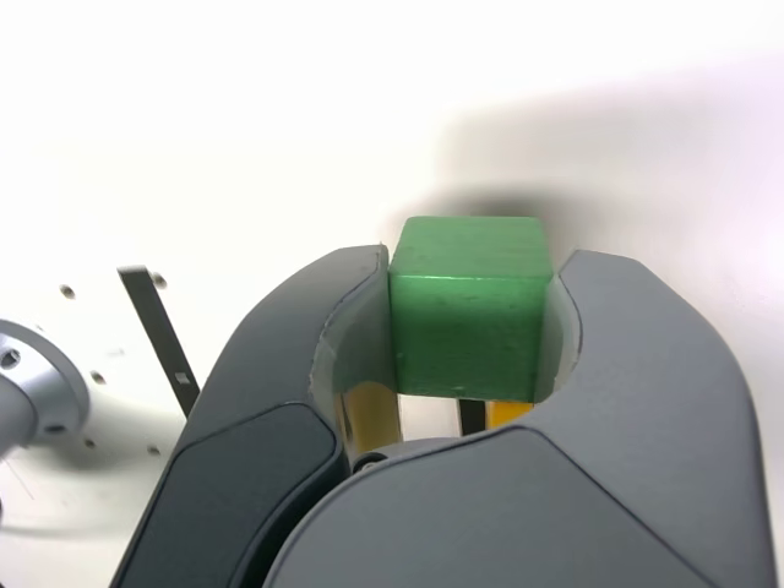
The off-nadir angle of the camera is 29°.
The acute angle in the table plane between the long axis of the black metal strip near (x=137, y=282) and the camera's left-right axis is 80°.
